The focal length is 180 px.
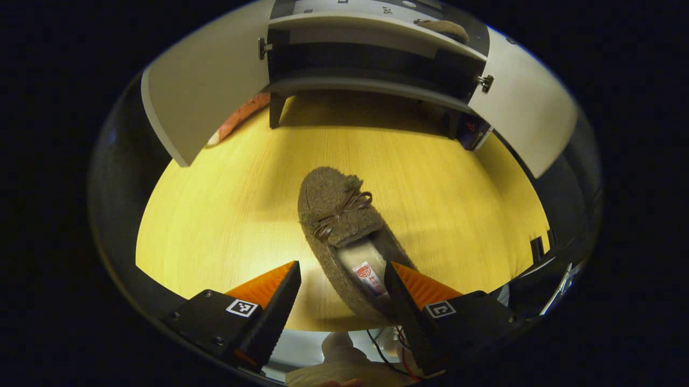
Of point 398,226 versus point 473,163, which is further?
point 473,163

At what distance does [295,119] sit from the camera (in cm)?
37.7

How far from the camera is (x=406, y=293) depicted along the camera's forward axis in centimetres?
9.1

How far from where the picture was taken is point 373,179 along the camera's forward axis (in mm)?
282

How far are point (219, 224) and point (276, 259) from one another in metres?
0.116

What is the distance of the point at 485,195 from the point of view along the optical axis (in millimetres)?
284

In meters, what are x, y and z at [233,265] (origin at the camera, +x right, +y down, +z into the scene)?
(-0.151, 0.108, 0.183)

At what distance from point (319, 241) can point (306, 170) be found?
16.7 centimetres

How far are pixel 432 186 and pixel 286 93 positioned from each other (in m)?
0.360

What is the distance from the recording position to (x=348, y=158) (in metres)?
0.307

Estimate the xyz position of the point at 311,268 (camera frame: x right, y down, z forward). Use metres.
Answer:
(-0.041, 0.104, 0.196)

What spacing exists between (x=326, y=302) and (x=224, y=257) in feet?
0.515

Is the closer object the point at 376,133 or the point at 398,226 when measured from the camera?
the point at 398,226

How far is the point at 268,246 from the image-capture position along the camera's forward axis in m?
0.206

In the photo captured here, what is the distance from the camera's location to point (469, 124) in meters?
0.318

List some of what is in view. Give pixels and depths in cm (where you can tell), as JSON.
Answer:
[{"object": "yellow wooden floor", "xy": [216, 215], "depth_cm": 22.1}, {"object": "cabinet", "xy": [371, 59]}]

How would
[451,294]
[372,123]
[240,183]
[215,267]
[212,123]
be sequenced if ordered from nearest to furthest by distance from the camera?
[451,294]
[212,123]
[215,267]
[240,183]
[372,123]

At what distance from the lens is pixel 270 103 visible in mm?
290
